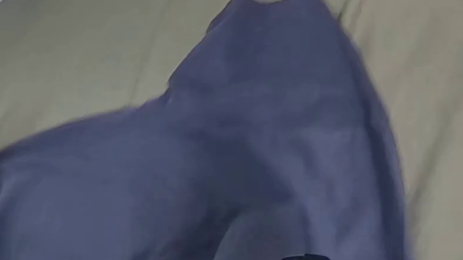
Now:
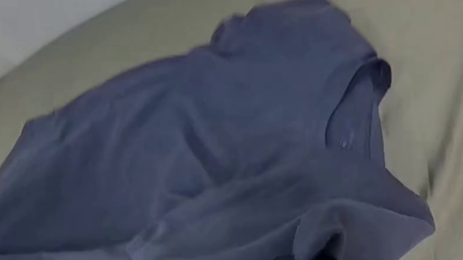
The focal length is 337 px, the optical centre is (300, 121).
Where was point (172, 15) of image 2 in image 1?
out of view
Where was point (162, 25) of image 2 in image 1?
out of view
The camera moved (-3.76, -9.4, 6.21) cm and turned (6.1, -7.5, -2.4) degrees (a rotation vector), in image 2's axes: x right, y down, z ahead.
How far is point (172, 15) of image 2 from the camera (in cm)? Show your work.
In image 1: out of view, so can't triangulate
Depth by eye ≈ 63.7 cm
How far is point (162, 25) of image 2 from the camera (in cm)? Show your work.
In image 1: out of view, so can't triangulate
Depth by eye ≈ 61.8 cm
